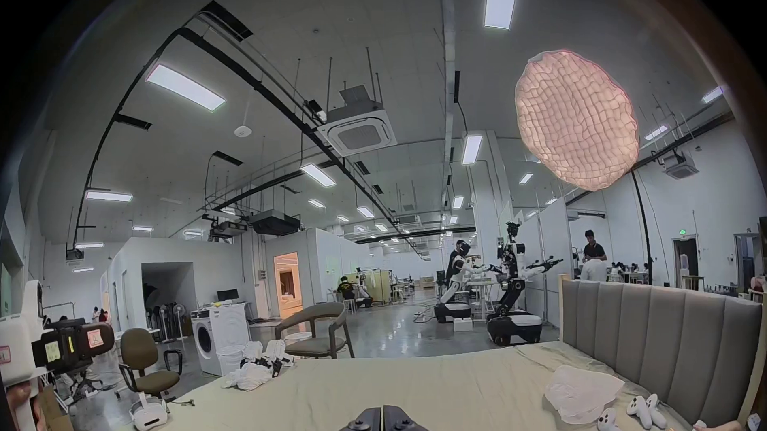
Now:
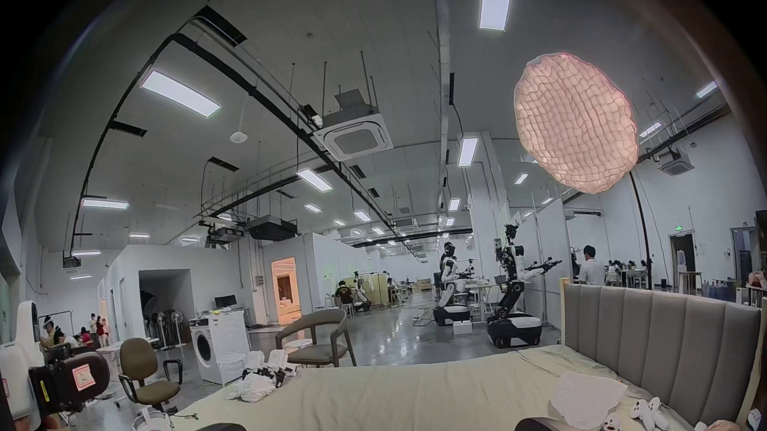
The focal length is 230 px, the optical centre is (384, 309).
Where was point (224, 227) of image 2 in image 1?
[228, 221]
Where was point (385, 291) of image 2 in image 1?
[387, 288]
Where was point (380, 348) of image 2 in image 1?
[381, 344]
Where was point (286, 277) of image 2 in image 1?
[289, 272]
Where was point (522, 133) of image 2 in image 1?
[523, 130]
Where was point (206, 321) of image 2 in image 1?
[207, 313]
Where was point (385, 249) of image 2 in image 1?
[388, 246]
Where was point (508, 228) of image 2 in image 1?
[510, 225]
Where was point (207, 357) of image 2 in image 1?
[207, 349]
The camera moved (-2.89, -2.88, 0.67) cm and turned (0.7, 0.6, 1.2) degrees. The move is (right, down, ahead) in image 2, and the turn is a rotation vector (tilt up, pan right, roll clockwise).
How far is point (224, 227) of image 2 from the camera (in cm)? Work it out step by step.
Match in image 1: (228, 221)
Lens distortion: too large to triangulate
Depth by eye: about 615.9 cm
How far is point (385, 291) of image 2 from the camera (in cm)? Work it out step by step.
Match in image 1: (387, 288)
Lens distortion: small
Corrected for the turn = (387, 288) rotated by (-0.7, -0.6, -1.2) degrees = (384, 291)
Disparity in x = 384 - 385 = -1 px, too small to triangulate
Depth by eye: about 794.2 cm
